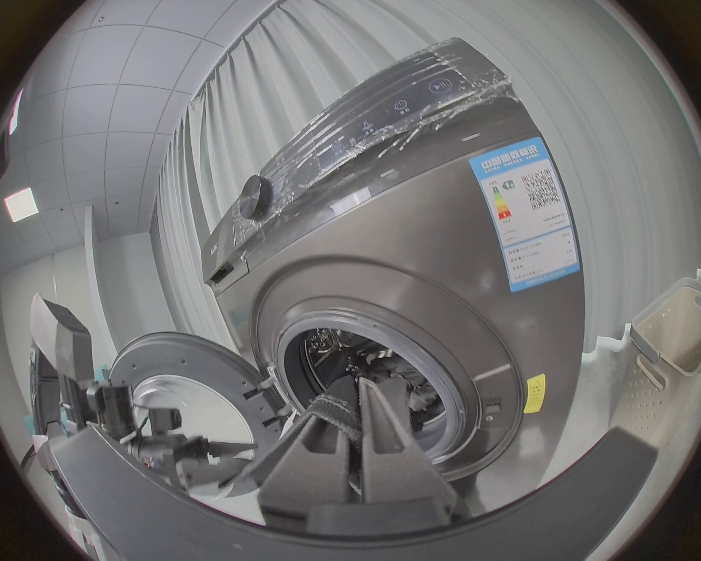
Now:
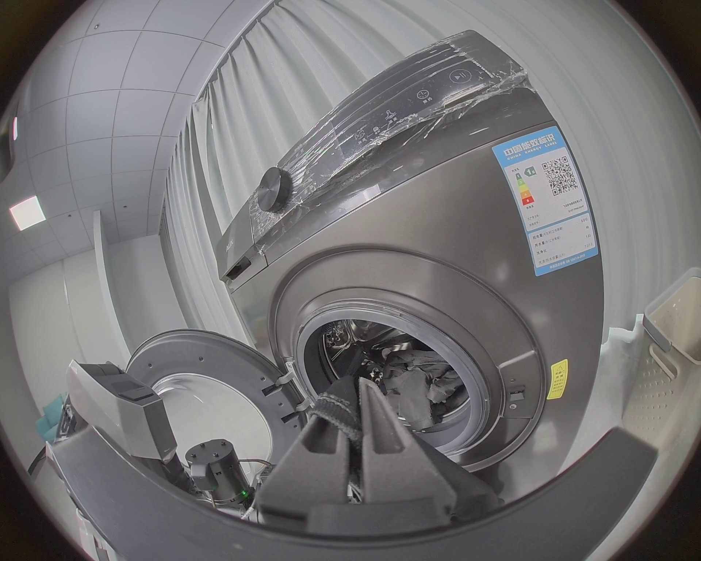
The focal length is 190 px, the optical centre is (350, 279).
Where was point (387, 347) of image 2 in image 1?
[371, 353]
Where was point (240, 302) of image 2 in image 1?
[224, 306]
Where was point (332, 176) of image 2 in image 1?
[309, 186]
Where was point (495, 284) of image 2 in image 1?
[469, 299]
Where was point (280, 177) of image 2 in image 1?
[260, 185]
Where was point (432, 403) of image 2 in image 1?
[412, 411]
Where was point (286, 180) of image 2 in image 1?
[266, 188]
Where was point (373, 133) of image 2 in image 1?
[349, 145]
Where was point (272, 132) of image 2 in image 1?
[265, 134]
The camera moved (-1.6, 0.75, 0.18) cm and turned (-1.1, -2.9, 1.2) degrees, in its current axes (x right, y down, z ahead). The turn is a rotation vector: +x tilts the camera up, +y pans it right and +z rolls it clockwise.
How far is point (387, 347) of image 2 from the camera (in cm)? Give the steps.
In image 1: (371, 353)
Lens distortion: small
Corrected for the turn = (371, 353) rotated by (1.1, 2.9, -1.2) degrees = (382, 349)
Parallax in x = 382 - 387 = -5 px, too small to triangulate
Depth ≈ 58.6 cm
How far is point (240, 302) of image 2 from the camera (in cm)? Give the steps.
In image 1: (224, 306)
Lens distortion: too large to triangulate
Depth ≈ 38.9 cm
